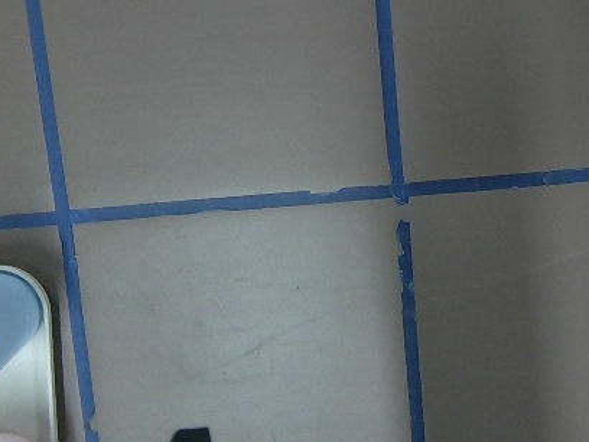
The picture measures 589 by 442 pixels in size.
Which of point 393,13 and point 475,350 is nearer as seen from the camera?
point 393,13

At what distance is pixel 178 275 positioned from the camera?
492mm

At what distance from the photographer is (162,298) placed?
1.628ft

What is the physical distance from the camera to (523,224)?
1.517ft

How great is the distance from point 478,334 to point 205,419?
210mm

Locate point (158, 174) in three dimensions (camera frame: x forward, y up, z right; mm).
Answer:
(483, 33, -95)

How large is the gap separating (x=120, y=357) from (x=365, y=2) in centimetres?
30.9

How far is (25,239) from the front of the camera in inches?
19.70

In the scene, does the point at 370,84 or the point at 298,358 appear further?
the point at 298,358

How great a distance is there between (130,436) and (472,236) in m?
0.292

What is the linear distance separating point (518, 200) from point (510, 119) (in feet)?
0.188

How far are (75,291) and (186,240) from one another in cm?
9.0

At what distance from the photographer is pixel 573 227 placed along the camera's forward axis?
45.9 centimetres

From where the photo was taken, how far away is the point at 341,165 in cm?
46.9

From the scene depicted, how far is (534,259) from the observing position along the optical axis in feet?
1.526

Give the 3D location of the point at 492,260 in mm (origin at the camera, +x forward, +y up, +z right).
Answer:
(468, -29, 141)

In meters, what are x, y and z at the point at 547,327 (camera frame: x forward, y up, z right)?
(0.471, -0.077, 0.183)

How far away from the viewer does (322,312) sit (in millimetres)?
486

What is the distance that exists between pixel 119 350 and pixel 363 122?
0.795 feet

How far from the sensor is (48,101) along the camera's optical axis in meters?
0.483
